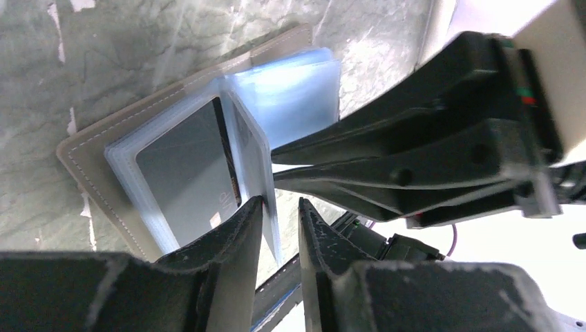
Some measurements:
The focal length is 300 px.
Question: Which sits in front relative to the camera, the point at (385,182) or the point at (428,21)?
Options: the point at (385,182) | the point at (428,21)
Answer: the point at (385,182)

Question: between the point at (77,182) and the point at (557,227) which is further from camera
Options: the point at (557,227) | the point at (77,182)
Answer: the point at (557,227)

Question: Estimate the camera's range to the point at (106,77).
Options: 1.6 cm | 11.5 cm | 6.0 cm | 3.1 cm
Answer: 11.5 cm

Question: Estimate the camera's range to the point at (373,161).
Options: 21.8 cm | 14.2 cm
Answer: 14.2 cm

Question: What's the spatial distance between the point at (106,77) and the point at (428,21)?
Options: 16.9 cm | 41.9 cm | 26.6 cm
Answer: 41.9 cm

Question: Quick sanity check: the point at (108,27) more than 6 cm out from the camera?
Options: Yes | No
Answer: Yes

